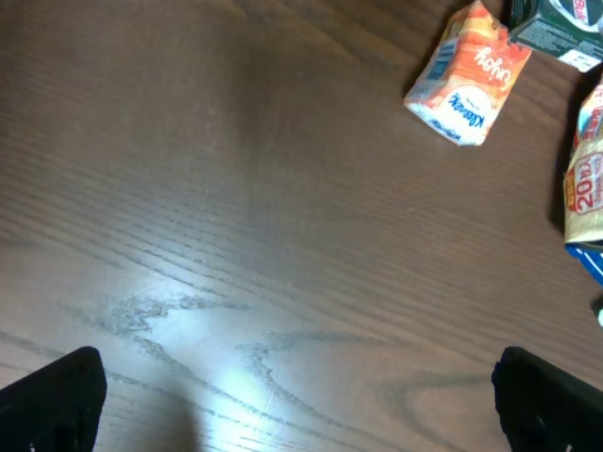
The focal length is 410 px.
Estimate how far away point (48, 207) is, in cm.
26.1
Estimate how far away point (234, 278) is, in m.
0.282
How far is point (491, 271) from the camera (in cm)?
30.5
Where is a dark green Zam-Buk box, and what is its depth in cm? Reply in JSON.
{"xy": [562, 26], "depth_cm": 23.7}
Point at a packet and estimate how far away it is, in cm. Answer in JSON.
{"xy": [459, 93], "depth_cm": 24.4}
